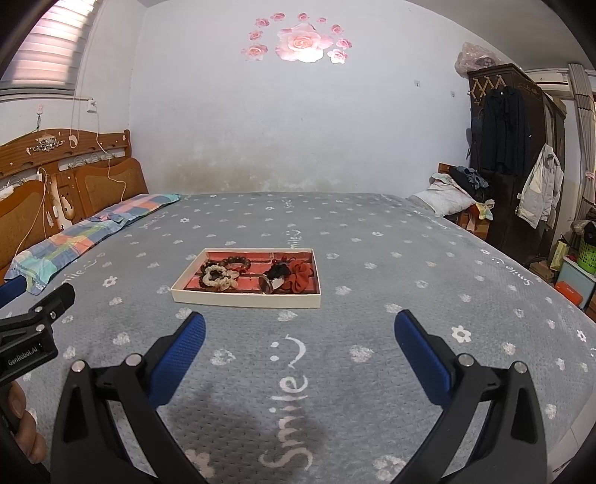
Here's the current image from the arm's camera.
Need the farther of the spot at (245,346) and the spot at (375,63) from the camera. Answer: the spot at (375,63)
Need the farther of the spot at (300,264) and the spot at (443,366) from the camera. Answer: the spot at (300,264)
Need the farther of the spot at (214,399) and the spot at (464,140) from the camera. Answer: the spot at (464,140)
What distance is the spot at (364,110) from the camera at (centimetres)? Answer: ~152.6 cm
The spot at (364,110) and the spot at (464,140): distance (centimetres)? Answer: ~108.5 cm
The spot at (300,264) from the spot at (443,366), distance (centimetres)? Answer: ~47.0 cm
